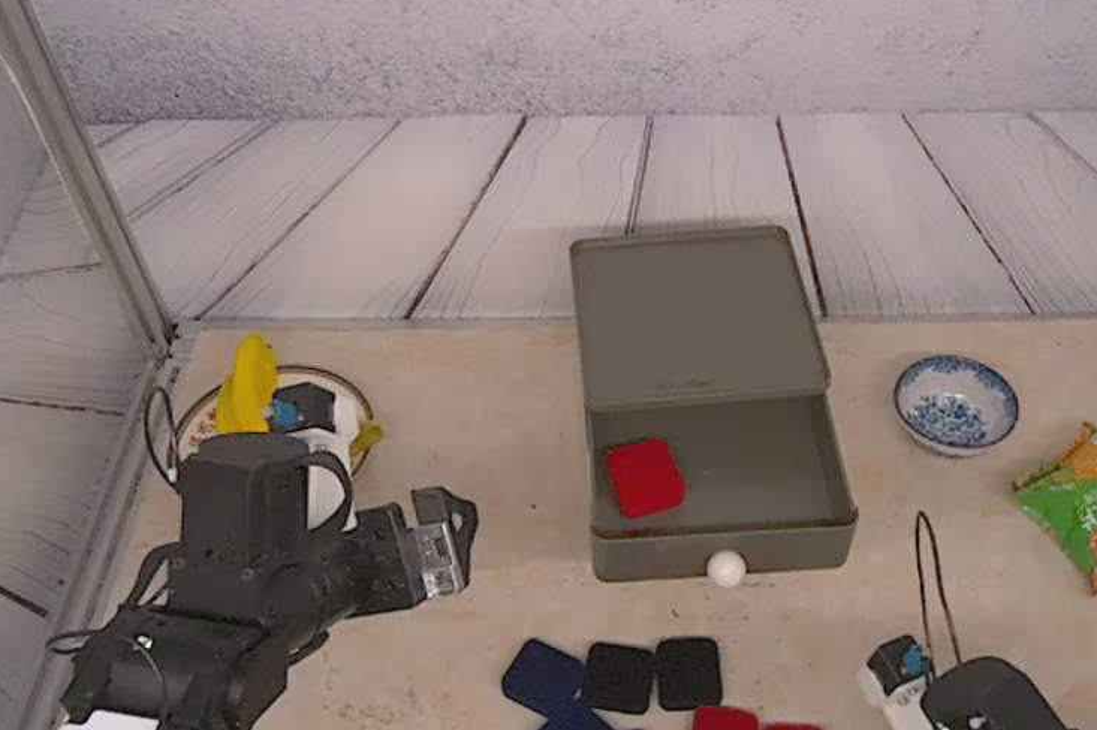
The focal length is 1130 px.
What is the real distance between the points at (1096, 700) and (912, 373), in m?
0.352
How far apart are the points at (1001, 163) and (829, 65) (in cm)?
21.5
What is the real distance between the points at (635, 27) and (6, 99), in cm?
56.5
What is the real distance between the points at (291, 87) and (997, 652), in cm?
82.2
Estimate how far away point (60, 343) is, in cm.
109.3
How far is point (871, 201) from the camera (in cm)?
115.8
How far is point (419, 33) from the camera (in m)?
1.018
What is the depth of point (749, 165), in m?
1.117
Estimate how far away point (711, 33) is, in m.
1.018
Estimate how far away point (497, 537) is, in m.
1.068
